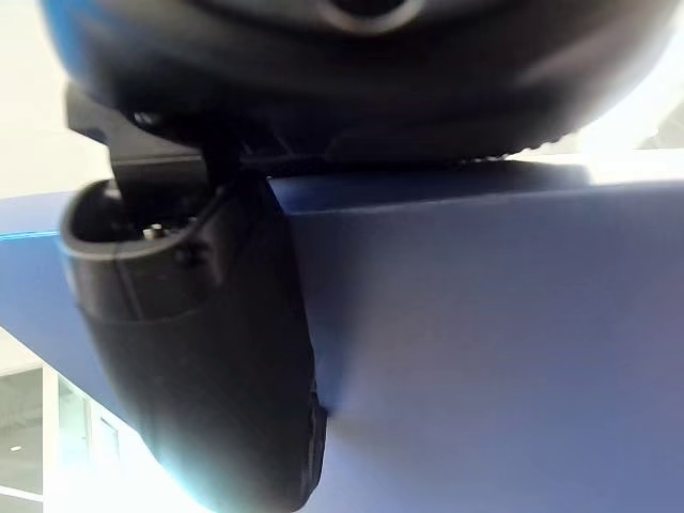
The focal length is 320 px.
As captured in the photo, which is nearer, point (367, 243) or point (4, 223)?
point (367, 243)

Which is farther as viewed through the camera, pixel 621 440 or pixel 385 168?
pixel 621 440

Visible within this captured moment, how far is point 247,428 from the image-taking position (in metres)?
0.060

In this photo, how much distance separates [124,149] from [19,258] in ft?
0.232

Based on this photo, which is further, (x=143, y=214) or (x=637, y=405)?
(x=637, y=405)

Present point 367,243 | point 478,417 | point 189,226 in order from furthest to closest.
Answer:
point 478,417, point 367,243, point 189,226

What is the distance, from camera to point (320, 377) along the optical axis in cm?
8.8

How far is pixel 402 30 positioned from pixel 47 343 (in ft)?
0.429

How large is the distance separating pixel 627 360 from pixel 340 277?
71mm

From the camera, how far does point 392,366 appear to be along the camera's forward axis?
3.29 inches

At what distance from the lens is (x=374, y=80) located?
0.046 meters

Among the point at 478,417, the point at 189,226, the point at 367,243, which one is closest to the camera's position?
the point at 189,226

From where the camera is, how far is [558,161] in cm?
6.8

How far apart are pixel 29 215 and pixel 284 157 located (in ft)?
0.290

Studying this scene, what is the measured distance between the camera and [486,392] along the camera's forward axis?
3.33 inches

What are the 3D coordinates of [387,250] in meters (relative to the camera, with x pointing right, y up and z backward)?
(0.008, 0.002, -0.069)

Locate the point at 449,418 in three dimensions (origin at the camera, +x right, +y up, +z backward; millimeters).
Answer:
(28, -44, -90)

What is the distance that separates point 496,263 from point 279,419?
0.180 feet

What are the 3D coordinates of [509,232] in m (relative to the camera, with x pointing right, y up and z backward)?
(0.032, 0.006, -0.065)

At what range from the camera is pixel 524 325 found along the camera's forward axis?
7.4 centimetres

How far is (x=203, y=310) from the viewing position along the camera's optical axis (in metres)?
0.049

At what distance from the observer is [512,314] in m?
0.073

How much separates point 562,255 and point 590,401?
0.147 ft
